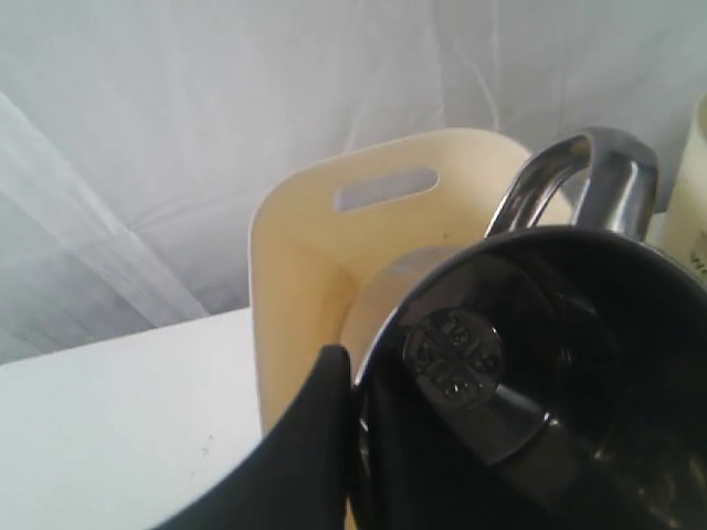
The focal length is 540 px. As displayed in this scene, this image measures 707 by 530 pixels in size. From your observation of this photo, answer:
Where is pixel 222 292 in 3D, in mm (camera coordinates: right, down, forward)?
(-129, 51, 540)

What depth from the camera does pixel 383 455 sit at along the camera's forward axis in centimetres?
7.7

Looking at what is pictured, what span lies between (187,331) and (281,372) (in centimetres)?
21.2

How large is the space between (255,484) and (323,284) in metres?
0.321

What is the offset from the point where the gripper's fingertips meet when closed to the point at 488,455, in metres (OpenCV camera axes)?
(0.038, 0.030, 0.039)

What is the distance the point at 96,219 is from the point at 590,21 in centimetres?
40.4

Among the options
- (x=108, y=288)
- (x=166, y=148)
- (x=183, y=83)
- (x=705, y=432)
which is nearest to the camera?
(x=705, y=432)

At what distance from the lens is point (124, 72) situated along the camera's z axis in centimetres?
35.4

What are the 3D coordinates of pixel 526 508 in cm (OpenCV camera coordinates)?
(2.0, 3.1, 6.3)

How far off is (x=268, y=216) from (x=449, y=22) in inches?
6.95

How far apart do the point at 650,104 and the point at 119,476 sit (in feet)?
1.633

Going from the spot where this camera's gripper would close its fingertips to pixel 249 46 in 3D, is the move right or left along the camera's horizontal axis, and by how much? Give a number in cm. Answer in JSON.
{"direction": "left", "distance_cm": 6.8}

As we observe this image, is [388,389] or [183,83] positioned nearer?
[388,389]

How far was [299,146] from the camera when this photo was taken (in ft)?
1.381

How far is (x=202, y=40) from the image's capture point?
34.6cm

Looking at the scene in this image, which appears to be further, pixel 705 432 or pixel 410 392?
pixel 705 432

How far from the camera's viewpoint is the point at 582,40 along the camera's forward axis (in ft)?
1.291

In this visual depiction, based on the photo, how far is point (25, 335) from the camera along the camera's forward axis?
1.775 feet

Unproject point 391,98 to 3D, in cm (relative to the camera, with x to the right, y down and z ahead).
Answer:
(2.9, -10.5, 40.2)

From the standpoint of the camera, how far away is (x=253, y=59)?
36.0 centimetres

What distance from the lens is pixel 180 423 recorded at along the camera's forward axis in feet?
1.345

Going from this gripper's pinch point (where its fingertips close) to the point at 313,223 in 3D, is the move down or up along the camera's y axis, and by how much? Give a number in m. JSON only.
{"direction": "up", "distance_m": 0.044}

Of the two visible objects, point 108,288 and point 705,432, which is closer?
point 705,432

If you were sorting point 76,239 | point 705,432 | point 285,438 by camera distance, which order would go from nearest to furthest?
point 285,438 < point 705,432 < point 76,239

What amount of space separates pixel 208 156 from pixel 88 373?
0.677ft

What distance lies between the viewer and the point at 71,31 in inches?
13.00

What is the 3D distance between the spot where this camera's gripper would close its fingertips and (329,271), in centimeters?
28.0
